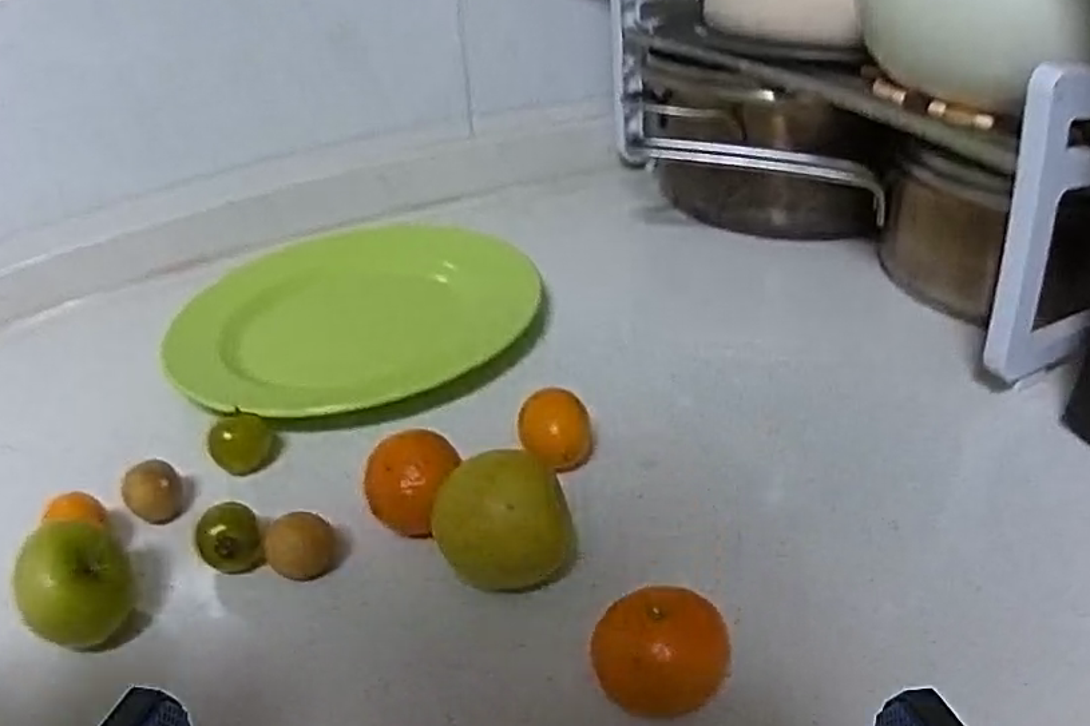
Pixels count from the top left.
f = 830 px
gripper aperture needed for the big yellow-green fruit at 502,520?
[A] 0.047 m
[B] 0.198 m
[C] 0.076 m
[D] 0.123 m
A
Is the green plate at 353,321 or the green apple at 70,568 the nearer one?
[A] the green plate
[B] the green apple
B
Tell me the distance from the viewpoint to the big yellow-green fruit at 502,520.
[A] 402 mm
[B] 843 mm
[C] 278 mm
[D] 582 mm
C
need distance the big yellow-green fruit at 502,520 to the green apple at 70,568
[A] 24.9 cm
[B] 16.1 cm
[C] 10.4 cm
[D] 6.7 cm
B
